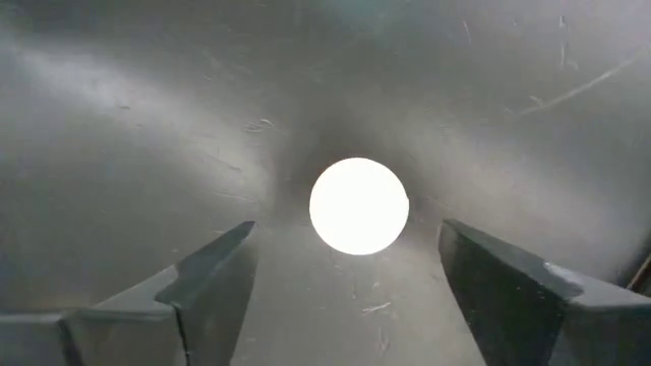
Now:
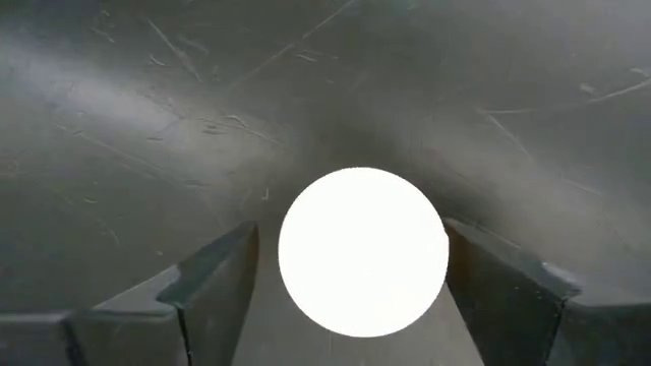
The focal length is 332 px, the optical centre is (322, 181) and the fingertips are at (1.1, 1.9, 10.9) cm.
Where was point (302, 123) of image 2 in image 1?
[310, 125]
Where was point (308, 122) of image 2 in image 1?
[315, 124]
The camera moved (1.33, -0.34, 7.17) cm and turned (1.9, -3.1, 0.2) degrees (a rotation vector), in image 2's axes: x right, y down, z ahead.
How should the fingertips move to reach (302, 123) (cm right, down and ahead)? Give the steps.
In image 1: (310, 125)
Lens distortion: small
Without the rotation = (310, 125) rotated by (-1.9, 3.1, -0.2) degrees = (328, 136)
Shift in x = 328 − 302 = 26 px
Pixels from centre = 328 − 322 = 6 px
Depth = (focal length × move right − pixels from centre × move ahead) / shift = (332 × 1.33 − 6 × 7.17) / 26 = (441.56 − 43.02) / 26 = 398.54 / 26 = 15.3 cm
Right of the camera = (x − centre x) × depth / focal length = (302 − 322) × 15.3 / 332 = -0.9 cm
Down from the camera = (y − centre y) × depth / focal length = (123 − 181) × 15.3 / 332 = -2.7 cm
Offset = (right, down, depth) − fingertips = (-0.9, -2.7, 15.3) − (1.1, 1.9, 10.9) = (-2.0, -4.6, 4.4) cm
Would closing now pinch that exact spot? no
